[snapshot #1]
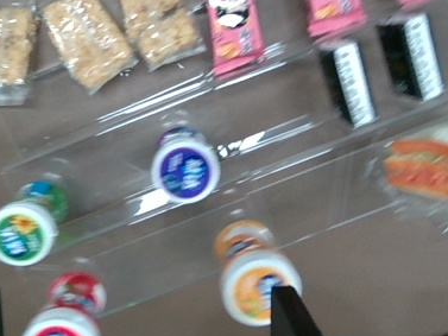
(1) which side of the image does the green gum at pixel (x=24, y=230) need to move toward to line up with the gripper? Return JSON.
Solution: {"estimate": "right"}
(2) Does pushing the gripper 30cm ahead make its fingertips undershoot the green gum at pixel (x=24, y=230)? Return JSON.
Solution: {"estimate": false}
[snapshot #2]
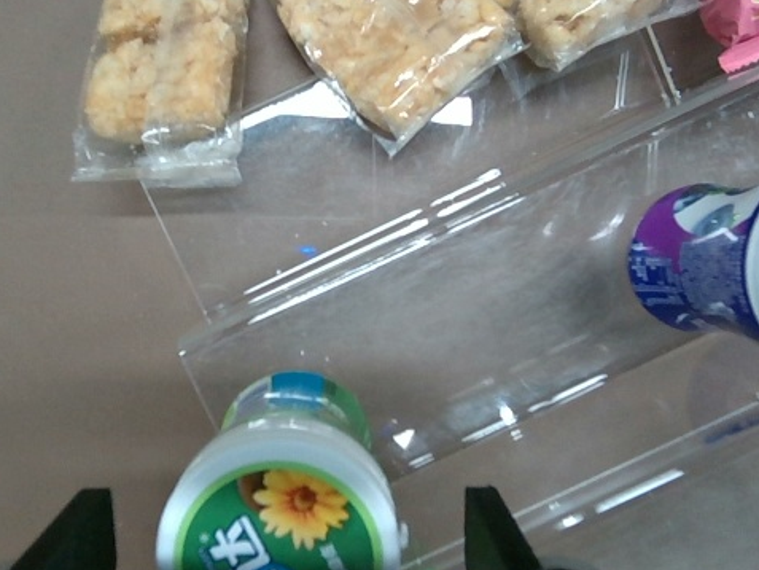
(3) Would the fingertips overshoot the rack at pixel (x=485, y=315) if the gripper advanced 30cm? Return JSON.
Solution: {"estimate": true}
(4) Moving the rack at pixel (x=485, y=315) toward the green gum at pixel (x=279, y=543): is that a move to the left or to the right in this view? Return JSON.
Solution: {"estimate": "left"}
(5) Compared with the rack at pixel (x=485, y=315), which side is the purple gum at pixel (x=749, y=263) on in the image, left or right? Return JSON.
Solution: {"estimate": "right"}
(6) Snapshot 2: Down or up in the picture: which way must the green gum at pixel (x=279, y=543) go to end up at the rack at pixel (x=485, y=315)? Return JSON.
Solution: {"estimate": "up"}
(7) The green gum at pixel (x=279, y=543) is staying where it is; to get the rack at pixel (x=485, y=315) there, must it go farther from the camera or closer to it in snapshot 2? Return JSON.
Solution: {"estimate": "closer"}
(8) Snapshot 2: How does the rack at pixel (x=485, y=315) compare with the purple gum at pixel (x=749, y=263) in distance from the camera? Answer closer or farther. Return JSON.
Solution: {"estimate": "farther"}
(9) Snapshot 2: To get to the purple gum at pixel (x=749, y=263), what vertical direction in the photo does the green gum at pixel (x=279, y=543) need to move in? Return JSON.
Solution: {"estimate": "up"}
